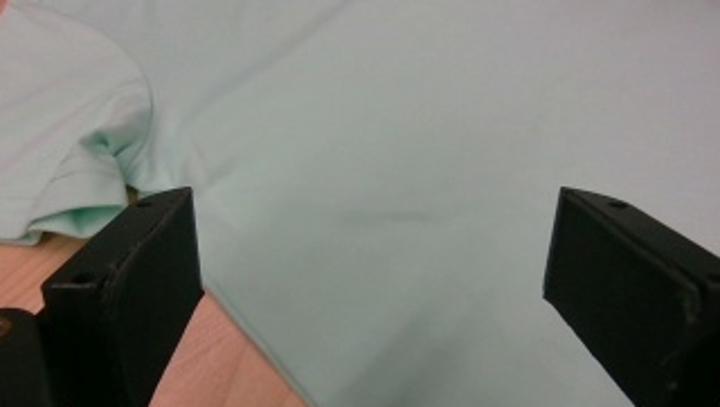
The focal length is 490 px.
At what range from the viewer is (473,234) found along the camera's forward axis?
0.177 meters

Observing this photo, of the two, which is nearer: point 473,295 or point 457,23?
point 473,295

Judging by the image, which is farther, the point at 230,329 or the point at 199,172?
the point at 199,172

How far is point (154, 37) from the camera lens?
0.234 m

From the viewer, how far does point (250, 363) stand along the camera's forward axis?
0.153 m

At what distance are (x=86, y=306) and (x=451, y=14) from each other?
0.715 feet

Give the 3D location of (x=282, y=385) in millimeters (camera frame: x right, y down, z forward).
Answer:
(-24, 57, 149)

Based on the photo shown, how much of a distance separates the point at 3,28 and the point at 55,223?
0.456 ft

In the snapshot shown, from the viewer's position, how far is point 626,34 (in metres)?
0.230

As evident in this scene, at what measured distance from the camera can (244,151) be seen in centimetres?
19.6

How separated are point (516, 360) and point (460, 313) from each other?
22mm

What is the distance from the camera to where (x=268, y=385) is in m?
0.149

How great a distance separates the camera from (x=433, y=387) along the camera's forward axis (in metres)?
0.149

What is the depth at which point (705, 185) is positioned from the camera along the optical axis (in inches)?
7.38

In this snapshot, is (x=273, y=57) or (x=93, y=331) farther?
(x=273, y=57)

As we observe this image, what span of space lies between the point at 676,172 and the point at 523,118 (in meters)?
0.060

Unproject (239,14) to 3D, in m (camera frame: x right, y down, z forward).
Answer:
(-0.060, -0.094, 0.241)

